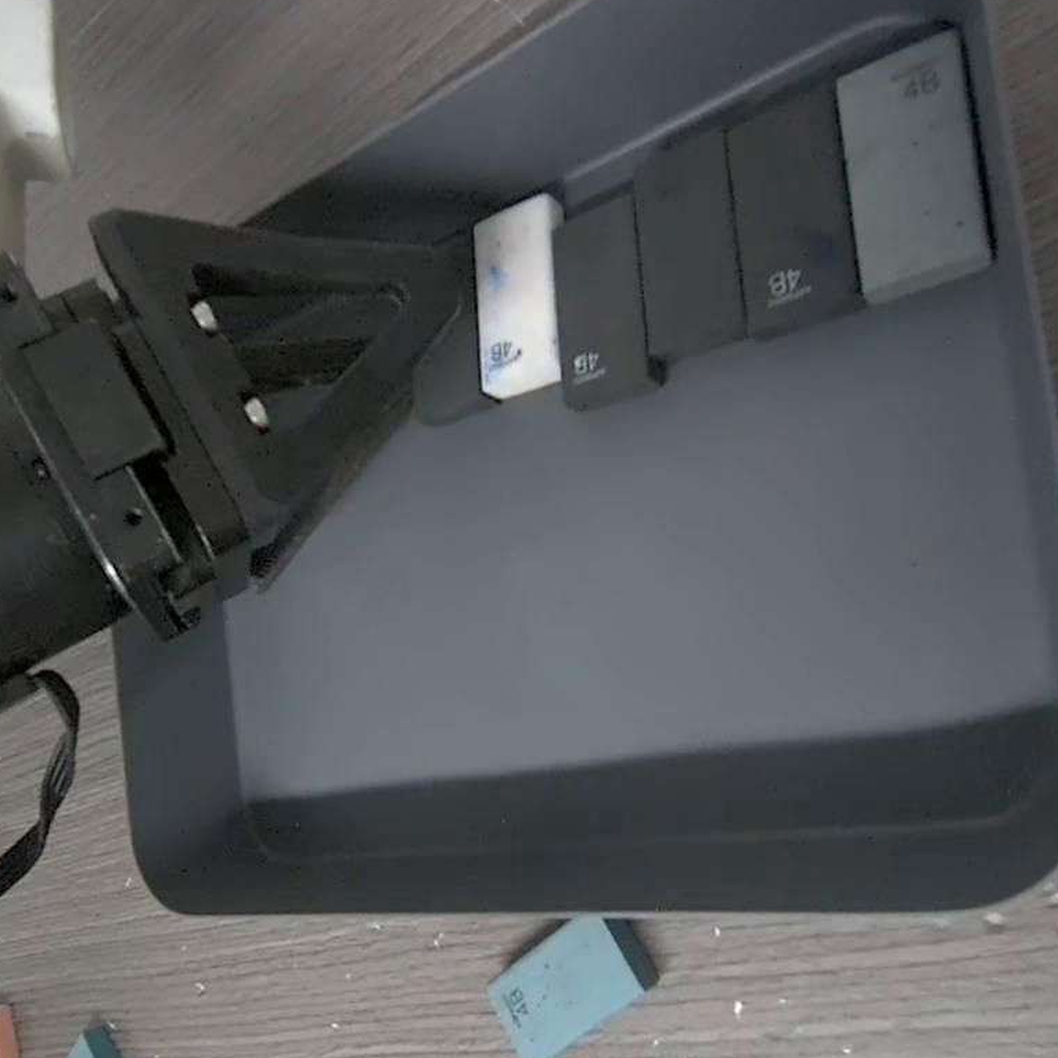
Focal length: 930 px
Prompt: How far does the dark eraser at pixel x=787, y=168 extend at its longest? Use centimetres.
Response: approximately 4.9 cm

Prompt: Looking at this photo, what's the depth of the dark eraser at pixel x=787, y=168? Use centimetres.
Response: approximately 21.1 cm

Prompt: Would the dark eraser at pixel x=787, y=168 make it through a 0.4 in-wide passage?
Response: no

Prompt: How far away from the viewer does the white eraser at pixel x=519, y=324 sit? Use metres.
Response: approximately 0.250 m

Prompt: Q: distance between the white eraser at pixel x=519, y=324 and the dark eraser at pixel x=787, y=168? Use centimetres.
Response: approximately 7.6 cm

